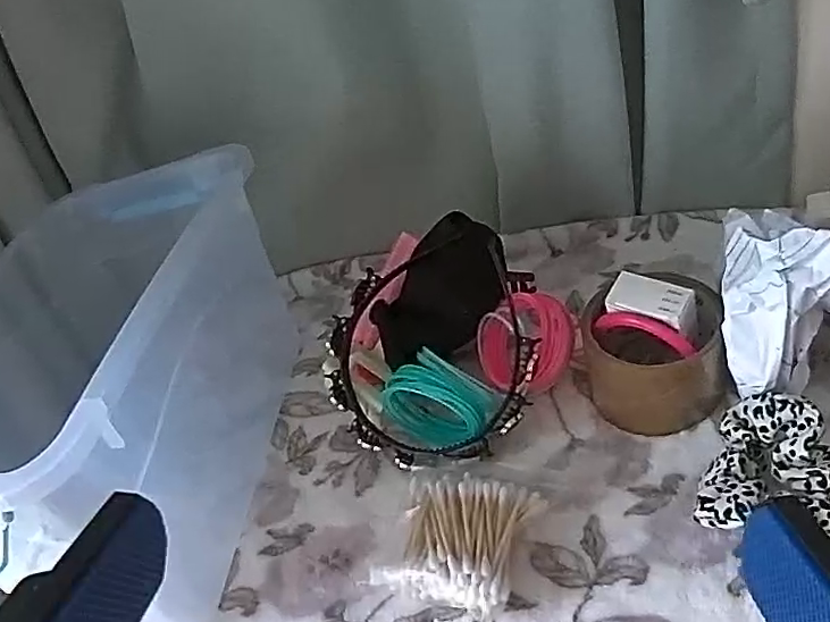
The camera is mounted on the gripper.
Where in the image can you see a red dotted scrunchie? red dotted scrunchie not visible
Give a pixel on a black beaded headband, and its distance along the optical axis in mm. (417, 455), 415 millimeters
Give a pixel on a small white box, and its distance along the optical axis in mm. (650, 299), 376 millimeters
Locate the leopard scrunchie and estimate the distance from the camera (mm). (769, 460), 314 millimeters
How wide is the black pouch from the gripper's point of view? 62 millimeters
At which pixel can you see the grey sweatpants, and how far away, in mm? not in frame
